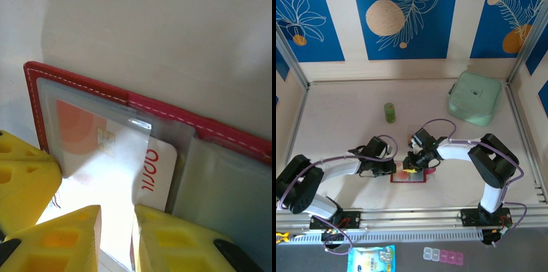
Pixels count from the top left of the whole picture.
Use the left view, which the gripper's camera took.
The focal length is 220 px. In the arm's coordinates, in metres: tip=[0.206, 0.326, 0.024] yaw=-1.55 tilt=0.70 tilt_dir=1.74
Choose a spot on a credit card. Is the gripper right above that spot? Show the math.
Credit card: at (98, 144)
Going straight down, the gripper lands at: (125, 208)
Gap right in the image ≈ -0.013 m
Gap up in the image ≈ 0.028 m
Image right, in the arm's axes = (cos(yaw), sin(yaw)) = (cos(-1.55), sin(-1.55)) = (0.021, -1.000)
Image up, in the arm's axes = (-sin(yaw), cos(yaw)) = (1.000, 0.021)
Move = gap right × image right + gap up × image up = -0.013 × (0.021, -1.000) + 0.028 × (1.000, 0.021) = (0.028, 0.014) m
New position = tip + move = (0.206, 0.326) + (0.028, 0.014) = (0.234, 0.340) m
Distance to move = √(0.028² + 0.014²) = 0.031 m
Lined up (within 0.02 m)? 0.031 ≥ 0.02, so no
